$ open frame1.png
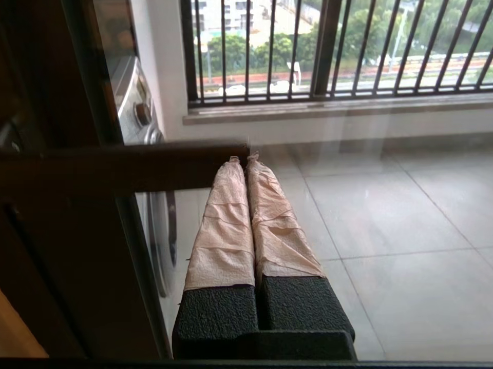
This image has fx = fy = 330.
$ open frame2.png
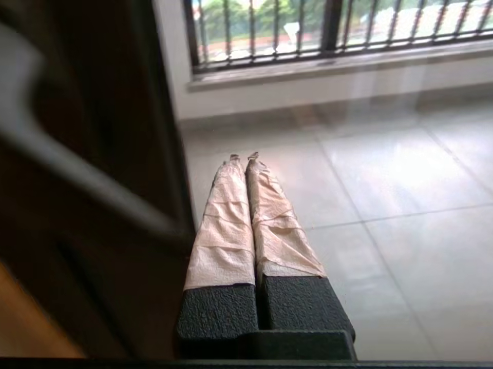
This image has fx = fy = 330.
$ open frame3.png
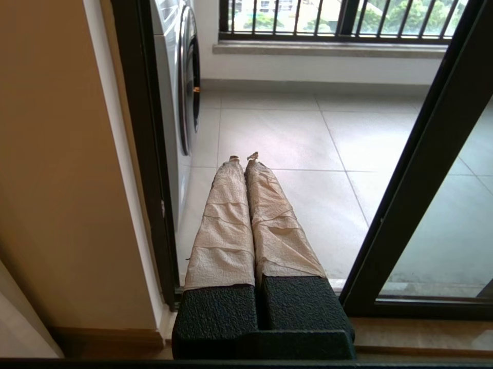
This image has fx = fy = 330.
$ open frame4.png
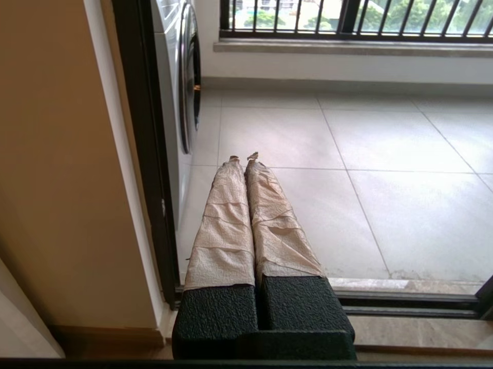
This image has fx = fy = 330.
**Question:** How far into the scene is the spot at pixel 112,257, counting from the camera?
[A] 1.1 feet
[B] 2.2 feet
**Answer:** [B] 2.2 feet

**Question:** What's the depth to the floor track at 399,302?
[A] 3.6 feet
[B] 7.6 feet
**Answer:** [A] 3.6 feet

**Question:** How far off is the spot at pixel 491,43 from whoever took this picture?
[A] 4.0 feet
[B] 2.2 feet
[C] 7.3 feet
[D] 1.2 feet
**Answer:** [C] 7.3 feet

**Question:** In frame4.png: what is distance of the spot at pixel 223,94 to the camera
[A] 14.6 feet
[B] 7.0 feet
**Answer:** [B] 7.0 feet

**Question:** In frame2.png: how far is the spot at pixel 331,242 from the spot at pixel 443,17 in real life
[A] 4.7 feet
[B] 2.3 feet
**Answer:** [A] 4.7 feet

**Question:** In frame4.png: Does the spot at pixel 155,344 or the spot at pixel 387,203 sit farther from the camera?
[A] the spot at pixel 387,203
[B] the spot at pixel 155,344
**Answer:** [A] the spot at pixel 387,203

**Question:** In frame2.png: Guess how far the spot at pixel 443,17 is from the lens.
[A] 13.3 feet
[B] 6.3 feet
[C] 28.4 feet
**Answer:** [B] 6.3 feet

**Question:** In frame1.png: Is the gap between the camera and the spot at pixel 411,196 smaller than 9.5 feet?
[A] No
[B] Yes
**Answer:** [B] Yes

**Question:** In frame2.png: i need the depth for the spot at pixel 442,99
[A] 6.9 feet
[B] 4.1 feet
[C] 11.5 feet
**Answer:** [A] 6.9 feet

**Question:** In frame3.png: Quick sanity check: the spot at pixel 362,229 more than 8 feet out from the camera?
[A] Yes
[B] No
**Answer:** [B] No

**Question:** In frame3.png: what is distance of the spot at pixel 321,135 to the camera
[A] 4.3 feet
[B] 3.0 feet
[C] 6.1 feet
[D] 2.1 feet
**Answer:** [C] 6.1 feet

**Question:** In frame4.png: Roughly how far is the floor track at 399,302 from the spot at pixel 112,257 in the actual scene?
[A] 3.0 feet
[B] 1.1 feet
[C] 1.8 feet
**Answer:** [A] 3.0 feet

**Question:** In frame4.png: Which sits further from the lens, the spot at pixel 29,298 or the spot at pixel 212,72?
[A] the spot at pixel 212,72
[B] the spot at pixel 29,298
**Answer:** [A] the spot at pixel 212,72

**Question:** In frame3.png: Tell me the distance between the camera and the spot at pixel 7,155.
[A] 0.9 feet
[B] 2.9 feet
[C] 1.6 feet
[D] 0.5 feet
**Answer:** [C] 1.6 feet

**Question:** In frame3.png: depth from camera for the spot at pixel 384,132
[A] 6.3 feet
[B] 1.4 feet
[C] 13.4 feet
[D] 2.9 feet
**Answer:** [A] 6.3 feet

